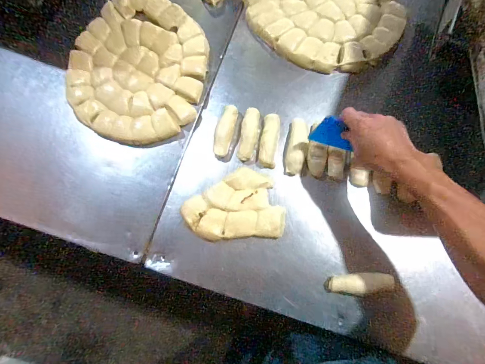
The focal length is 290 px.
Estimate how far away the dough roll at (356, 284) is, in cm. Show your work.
Edge pixels: (324, 286), (396, 282)
Actual size: about 12.4 cm
Size in pixels = sqrt((396 - 324)^2 + (286 - 282)^2) = 72 px
Distance = focal length * actual size / size in pixels = 290 * 12.4 / 72 = 49.9 cm
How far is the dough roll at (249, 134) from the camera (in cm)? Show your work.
Edge pixels: (253, 107), (245, 162)
Actual size: about 10.7 cm
Size in pixels = sqrt((253 - 245)^2 + (162 - 107)^2) = 56 px
Distance = focal length * actual size / size in pixels = 290 * 10.7 / 56 = 55.4 cm
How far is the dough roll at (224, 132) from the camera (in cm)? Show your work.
Edge pixels: (231, 104), (219, 159)
Actual size: about 10.9 cm
Size in pixels = sqrt((231 - 219)^2 + (159 - 104)^2) = 56 px
Distance = focal length * actual size / size in pixels = 290 * 10.9 / 56 = 56.4 cm
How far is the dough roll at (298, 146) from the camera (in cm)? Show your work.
Edge pixels: (302, 119), (290, 176)
Actual size: about 11.0 cm
Size in pixels = sqrt((302 - 290)^2 + (176 - 119)^2) = 58 px
Distance = focal length * actual size / size in pixels = 290 * 11.0 / 58 = 55.0 cm
